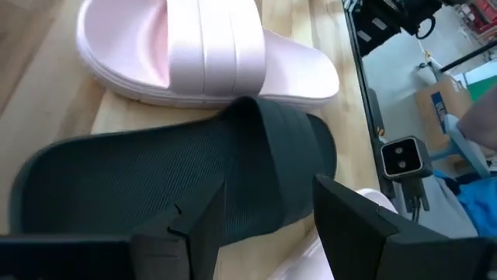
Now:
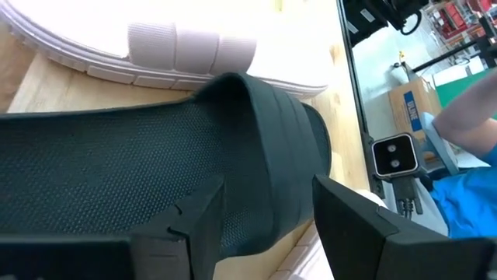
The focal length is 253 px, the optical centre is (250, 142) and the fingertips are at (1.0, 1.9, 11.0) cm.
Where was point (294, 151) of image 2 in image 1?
[298, 154]
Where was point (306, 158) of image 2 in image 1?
[309, 161]
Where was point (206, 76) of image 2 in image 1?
[229, 98]
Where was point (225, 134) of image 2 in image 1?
[243, 144]
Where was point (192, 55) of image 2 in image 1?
[217, 83]
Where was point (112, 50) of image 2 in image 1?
[157, 83]
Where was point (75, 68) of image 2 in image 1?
[132, 97]
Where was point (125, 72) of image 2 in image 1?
[168, 99]
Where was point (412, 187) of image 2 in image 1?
[420, 186]
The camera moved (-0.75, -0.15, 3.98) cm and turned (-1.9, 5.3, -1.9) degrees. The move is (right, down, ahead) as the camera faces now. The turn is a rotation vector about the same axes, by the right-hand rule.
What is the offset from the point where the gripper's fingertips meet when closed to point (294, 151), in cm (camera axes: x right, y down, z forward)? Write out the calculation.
In image 1: (298, 154)
Lens distortion: small
Without the rotation = (298, 154) rotated by (1.9, -5.3, 1.9) degrees = (274, 147)
Parallax in x = 274 - 294 = -20 px
Pixels from centre = 274 - 250 = 24 px
Depth = (focal length * move right - pixels from centre * move ahead) / parallax = (253 * (-0.75) - 24 * 3.98) / (-20) = (-189.75 - 95.52) / (-20) = -285.27 / (-20) = 14.3 cm
Right of the camera = (x - centre x) * depth / focal length = (294 - 250) * 14.3 / 253 = 2.5 cm
Down from the camera = (y - centre y) * depth / focal length = (151 - 142) * 14.3 / 253 = 0.5 cm
From the fingertips = (right, down, depth) - fingertips = (2.5, 0.5, 14.3) - (1.0, 1.9, 11.0) = (1.5, -1.4, 3.3) cm
If I closed now, would that point be between the fingertips? no
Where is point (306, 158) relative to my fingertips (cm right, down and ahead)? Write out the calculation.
In image 1: (309, 161)
Lens distortion: small
Without the rotation = (309, 161) rotated by (1.9, -5.3, 1.9) degrees = (284, 154)
Parallax in x = 284 - 306 = -22 px
Pixels from centre = 284 - 250 = 34 px
Depth = (focal length * move right - pixels from centre * move ahead) / parallax = (253 * (-0.75) - 34 * 3.98) / (-22) = (-189.75 - 135.32) / (-22) = -325.07 / (-22) = 14.8 cm
Right of the camera = (x - centre x) * depth / focal length = (306 - 250) * 14.8 / 253 = 3.3 cm
Down from the camera = (y - centre y) * depth / focal length = (158 - 142) * 14.8 / 253 = 0.9 cm
From the fingertips = (right, down, depth) - fingertips = (3.3, 0.9, 14.8) - (1.0, 1.9, 11.0) = (2.3, -1.0, 3.8) cm
If I closed now, would that point be between the fingertips? no
